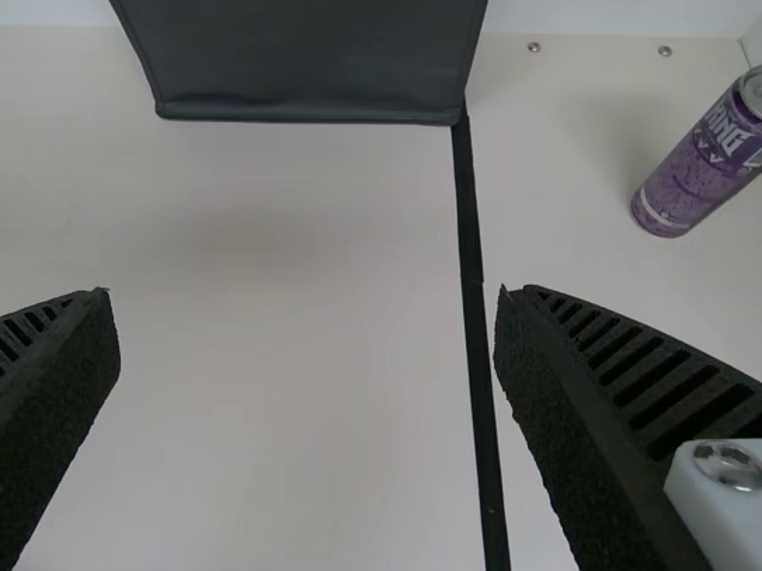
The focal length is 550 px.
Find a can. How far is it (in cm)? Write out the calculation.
Position in the image: (745, 131)
Edge pixels: (694, 128), (752, 179)
Span in pixels = √((752 - 694)² + (179 - 128)²) = 77 px
Real span ≈ 5.5 cm
Depth = focal length × real span / span in pixels = 550 × 5.5 / 77 = 39.3 cm
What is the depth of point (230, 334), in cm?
44.5
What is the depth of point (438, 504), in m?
0.394
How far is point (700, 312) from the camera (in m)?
0.457
